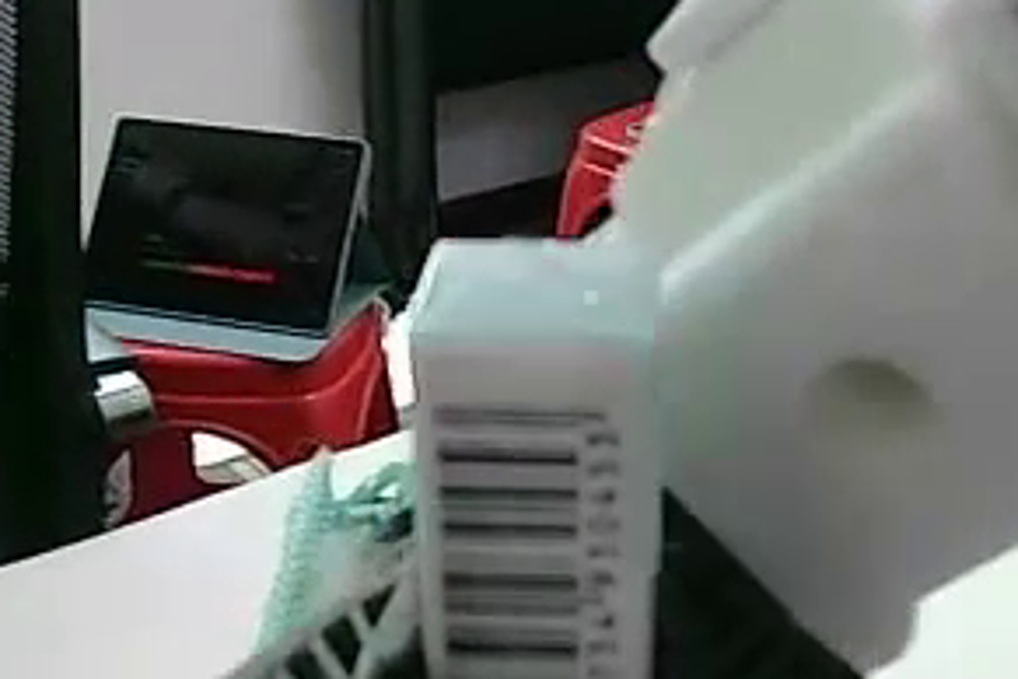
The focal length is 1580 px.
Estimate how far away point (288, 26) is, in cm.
264.4
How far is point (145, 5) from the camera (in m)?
2.506
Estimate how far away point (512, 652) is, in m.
0.109
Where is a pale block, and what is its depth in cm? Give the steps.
Pixel: (529, 624)
Opposite edges: (425, 638), (652, 638)
Size in the image = 652 − 425 = 227 px
True size ≈ 1.6 cm
Depth = focal length × true size ÷ size in the image = 1580 × 1.6 ÷ 227 = 11.1 cm
